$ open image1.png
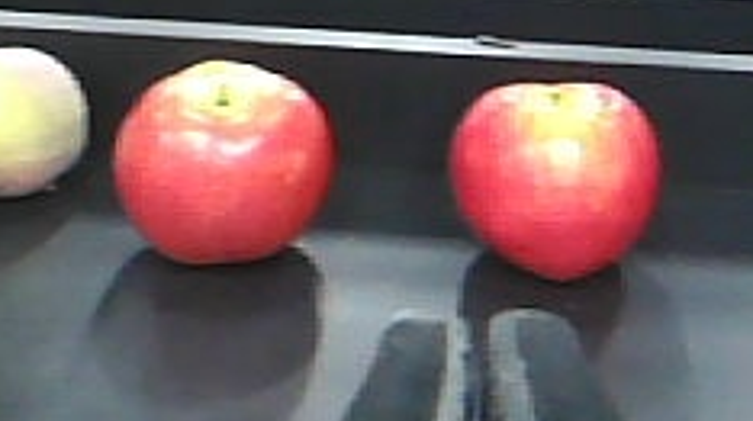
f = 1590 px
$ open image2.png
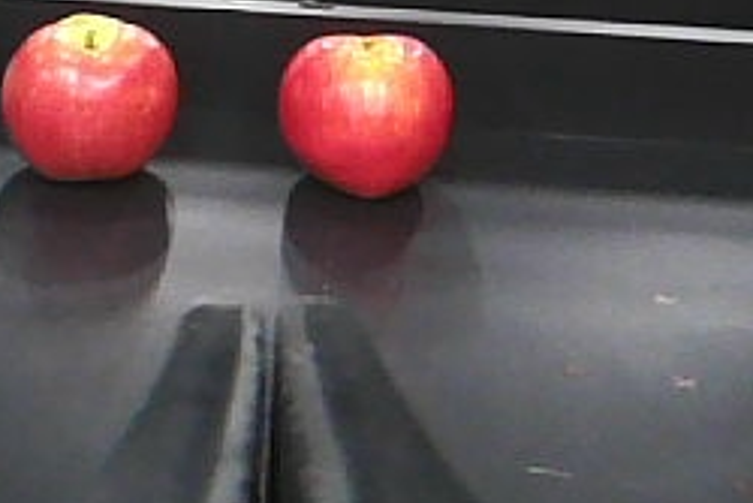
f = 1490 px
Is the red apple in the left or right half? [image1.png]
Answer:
Right
